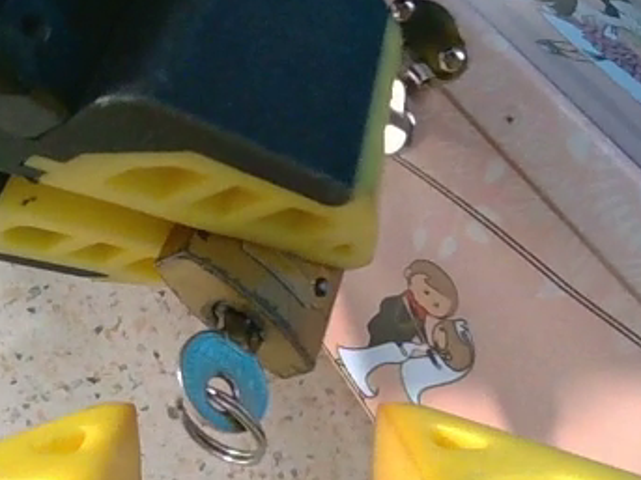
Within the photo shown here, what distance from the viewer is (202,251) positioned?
10.4 centimetres

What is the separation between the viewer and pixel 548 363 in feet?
0.491

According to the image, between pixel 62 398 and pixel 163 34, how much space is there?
0.140 m

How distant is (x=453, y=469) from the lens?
0.247 ft

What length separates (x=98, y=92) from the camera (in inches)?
2.67

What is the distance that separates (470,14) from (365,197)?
0.218 feet

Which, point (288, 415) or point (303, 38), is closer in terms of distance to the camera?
point (303, 38)

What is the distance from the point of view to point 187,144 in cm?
7.6

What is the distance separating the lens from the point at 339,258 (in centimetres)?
11.8

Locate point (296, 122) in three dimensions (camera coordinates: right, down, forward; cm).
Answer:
(-0.3, -1.4, 8.4)

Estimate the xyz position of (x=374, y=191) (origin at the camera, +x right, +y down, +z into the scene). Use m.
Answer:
(0.007, -0.007, 0.097)

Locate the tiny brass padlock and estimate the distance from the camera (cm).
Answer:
(247, 284), 10.7 cm

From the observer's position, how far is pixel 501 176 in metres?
0.147

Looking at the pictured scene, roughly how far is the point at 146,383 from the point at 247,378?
0.096 metres

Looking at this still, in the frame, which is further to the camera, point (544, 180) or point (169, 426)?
point (169, 426)

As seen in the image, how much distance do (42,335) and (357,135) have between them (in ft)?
0.436

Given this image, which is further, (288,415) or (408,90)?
(288,415)

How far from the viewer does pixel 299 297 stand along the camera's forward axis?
0.115m
